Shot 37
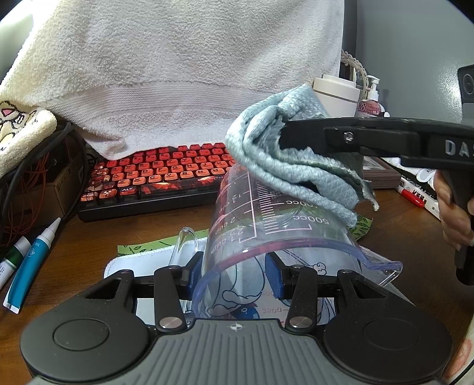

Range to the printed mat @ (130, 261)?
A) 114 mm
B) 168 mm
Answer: B
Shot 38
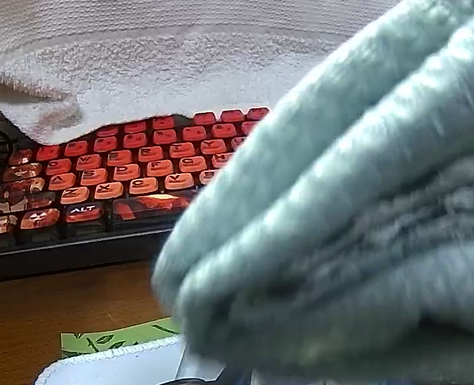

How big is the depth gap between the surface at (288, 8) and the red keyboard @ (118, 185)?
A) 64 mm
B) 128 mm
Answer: A
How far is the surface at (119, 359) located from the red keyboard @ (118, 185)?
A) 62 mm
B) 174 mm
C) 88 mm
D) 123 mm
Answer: C
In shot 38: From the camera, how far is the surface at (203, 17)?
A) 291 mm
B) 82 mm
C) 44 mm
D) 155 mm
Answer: A
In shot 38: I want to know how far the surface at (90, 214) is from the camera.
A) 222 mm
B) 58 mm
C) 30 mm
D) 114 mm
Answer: A
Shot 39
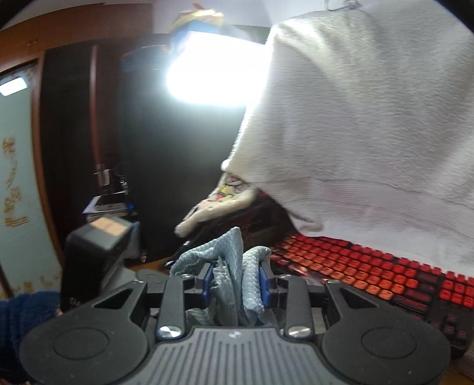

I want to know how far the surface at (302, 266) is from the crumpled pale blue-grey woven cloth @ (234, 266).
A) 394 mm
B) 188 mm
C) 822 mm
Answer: B
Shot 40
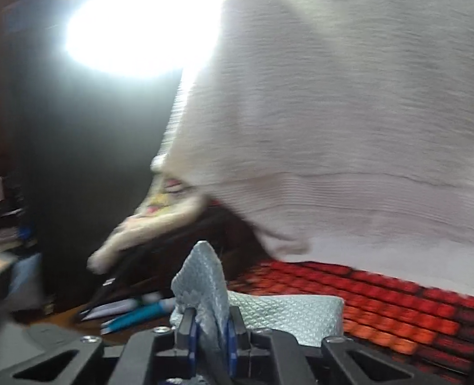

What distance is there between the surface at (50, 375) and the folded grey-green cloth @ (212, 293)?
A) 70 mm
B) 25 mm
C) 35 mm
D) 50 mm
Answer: A
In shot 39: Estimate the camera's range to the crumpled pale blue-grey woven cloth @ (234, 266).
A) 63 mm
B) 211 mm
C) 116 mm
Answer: C
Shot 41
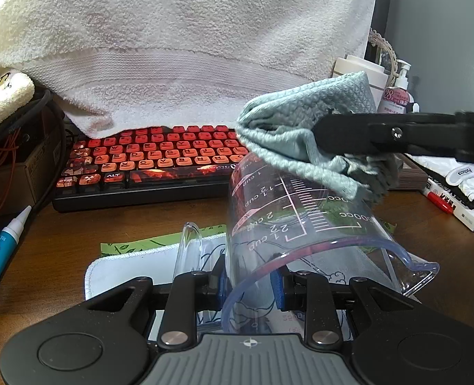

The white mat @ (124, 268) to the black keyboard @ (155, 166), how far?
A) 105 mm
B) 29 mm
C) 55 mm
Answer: A
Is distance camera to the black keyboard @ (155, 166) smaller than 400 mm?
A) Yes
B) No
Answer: A
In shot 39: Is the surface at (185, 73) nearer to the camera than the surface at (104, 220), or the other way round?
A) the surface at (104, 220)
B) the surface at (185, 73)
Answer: A
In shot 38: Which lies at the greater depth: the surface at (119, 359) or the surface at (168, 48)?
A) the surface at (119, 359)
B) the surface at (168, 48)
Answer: B
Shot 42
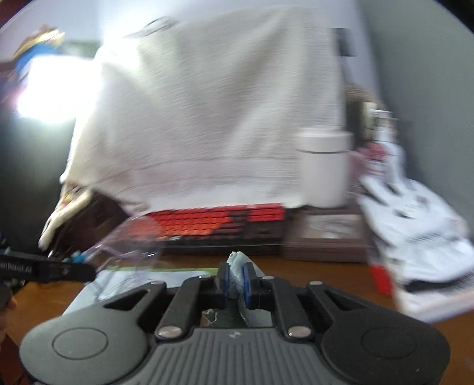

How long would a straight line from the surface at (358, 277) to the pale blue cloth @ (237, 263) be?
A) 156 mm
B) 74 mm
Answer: A
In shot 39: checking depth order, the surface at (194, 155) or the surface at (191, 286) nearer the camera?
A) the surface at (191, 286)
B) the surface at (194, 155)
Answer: A
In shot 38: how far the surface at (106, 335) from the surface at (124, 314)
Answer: 14 mm
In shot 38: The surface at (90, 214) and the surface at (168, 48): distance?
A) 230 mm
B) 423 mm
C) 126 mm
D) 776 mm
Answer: C
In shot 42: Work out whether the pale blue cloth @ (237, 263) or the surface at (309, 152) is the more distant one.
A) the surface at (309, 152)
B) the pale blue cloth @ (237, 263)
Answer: A
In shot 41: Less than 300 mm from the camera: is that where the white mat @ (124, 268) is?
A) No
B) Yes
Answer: B
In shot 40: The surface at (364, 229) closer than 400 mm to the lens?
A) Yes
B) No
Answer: A
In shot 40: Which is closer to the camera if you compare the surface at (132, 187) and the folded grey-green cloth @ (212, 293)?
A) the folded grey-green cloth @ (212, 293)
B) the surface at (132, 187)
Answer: A
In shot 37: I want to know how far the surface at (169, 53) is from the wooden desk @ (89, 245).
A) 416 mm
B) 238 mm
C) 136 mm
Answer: B
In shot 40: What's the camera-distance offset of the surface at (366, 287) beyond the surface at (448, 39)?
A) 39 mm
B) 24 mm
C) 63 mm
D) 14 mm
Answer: C
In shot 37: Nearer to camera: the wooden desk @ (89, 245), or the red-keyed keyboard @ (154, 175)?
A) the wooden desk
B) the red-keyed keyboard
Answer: A
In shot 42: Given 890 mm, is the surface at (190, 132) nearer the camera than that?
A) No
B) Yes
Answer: B
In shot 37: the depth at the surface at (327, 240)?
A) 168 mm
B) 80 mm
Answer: B
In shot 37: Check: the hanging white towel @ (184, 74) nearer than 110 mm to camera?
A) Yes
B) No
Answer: B
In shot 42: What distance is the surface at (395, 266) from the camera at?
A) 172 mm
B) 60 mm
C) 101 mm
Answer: A
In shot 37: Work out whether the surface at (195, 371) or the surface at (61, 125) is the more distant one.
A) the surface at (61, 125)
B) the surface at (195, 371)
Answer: A
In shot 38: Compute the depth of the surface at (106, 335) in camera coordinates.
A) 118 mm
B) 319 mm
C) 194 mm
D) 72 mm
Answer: C
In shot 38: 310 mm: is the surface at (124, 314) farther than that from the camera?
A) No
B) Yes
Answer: A
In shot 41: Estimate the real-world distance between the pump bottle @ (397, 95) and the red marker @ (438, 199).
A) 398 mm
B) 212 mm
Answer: B
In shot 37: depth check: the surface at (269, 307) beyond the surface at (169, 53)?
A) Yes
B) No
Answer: B
